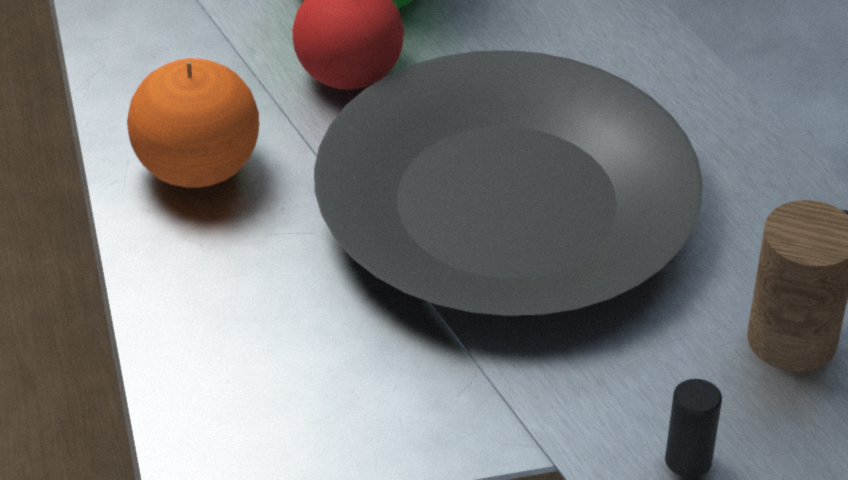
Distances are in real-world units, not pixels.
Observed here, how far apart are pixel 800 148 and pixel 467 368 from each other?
0.854ft

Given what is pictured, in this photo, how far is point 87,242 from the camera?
8.109 ft

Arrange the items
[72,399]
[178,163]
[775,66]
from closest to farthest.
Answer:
[178,163], [775,66], [72,399]

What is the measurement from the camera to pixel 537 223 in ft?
4.165

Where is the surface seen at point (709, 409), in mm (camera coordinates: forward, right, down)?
(1111, 139, 83)

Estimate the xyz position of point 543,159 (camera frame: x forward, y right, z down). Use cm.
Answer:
(130.7, 6.8, -4.6)

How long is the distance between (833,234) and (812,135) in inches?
7.30

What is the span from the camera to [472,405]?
118.1cm

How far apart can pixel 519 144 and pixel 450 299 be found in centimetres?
14.8

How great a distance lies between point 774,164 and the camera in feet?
4.306

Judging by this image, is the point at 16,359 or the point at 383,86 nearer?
the point at 383,86

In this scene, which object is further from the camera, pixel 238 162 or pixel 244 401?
pixel 238 162

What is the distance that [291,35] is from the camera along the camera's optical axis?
1390mm

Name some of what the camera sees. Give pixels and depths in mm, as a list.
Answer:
- cylinder (800, 286): 1154 mm

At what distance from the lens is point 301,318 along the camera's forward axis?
1224 mm

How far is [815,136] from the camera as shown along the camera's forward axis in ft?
4.375

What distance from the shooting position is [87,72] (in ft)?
4.483

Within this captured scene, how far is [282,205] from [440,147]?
0.325 ft
